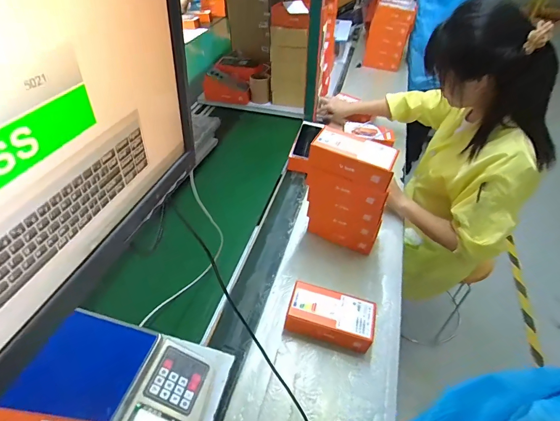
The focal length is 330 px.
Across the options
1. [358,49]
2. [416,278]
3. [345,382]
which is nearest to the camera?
[345,382]

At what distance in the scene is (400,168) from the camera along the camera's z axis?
1.26 metres

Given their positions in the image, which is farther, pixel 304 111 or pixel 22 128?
pixel 304 111

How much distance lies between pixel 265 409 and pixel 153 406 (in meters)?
0.20

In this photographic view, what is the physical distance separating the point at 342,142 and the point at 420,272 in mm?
556

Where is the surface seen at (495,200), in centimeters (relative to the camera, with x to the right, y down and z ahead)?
(50.2, -2.3, 76.9)

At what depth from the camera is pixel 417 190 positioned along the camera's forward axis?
1044mm

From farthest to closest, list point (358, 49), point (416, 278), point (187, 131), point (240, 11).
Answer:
point (358, 49) → point (240, 11) → point (416, 278) → point (187, 131)

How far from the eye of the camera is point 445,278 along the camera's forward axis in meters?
0.97

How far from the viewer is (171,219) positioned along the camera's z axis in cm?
101.3

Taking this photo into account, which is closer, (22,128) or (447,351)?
(22,128)

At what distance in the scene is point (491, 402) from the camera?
0.924 feet

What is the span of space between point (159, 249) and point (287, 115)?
28.67 inches

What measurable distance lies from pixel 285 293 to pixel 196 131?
74.0cm

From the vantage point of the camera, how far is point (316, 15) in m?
1.07

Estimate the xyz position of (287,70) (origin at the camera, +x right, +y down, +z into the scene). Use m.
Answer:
(0.030, -0.541, 1.279)

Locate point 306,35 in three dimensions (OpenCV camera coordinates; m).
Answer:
(0.091, -0.604, 1.139)

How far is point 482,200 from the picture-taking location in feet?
2.59

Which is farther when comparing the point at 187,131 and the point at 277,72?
the point at 277,72

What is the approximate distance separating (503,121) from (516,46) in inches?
7.53

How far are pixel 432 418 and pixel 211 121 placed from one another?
1.20 m

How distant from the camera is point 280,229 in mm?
937

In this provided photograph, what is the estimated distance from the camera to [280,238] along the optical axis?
2.996 ft
